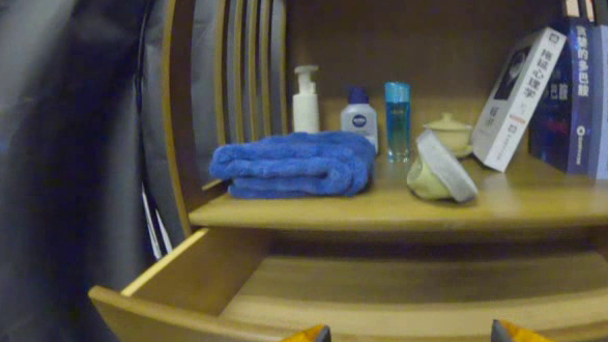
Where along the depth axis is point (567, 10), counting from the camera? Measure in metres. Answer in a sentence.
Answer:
The distance between the lens and point (567, 10) is 0.435 m.
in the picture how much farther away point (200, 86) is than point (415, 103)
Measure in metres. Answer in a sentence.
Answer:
The range offset of point (200, 86) beyond point (415, 103) is 0.131 m.
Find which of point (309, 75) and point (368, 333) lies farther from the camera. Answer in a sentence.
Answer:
Seen from the camera, of point (309, 75) and point (368, 333) the further one is point (309, 75).
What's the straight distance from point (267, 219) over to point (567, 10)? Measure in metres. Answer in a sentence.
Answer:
Point (267, 219) and point (567, 10) are 0.663 m apart.
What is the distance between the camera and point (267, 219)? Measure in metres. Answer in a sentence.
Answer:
The distance between the camera and point (267, 219) comes out to 0.326 m.
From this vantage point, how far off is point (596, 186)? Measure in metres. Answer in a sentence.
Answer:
Point (596, 186) sits 0.298 m from the camera.
